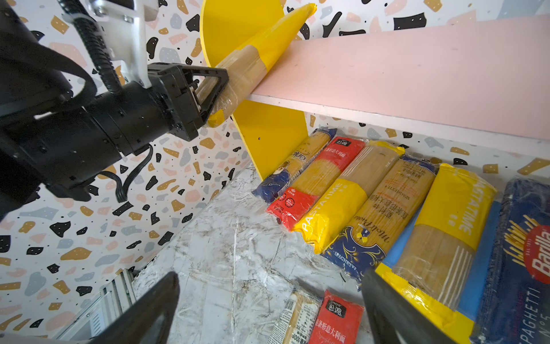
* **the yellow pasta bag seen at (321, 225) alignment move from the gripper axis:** right: 10.0 cm / down: 16.3 cm
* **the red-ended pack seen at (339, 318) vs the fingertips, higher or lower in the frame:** lower
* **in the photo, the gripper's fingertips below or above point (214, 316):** above
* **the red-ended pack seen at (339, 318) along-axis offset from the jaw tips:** 15.4 cm
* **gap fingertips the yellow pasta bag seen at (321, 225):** 29.1 cm
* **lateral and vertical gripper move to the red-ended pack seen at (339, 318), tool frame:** right: 13.7 cm / down: 32.7 cm
